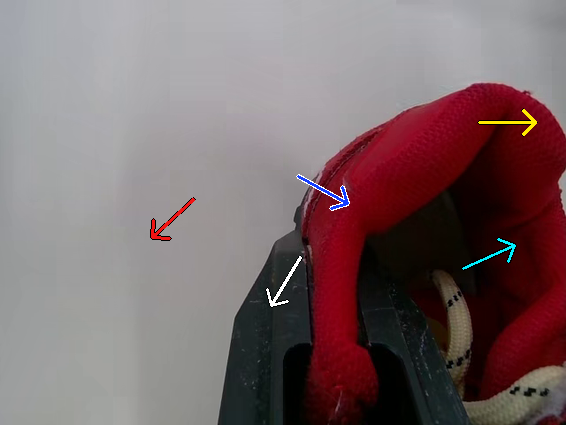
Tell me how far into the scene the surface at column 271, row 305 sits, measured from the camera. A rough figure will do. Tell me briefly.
Looks like 7 cm.
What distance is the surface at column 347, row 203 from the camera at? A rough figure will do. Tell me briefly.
6 cm, roughly.
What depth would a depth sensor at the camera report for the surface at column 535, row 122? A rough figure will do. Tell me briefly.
The camera is 7 cm from the surface at column 535, row 122.
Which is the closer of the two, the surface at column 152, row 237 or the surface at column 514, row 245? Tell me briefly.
The surface at column 514, row 245 is in front.
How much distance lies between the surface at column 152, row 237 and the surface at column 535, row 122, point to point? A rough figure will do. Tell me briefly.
Approximately 12 cm.
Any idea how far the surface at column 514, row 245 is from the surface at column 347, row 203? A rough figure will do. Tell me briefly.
About 4 cm, straight-line.
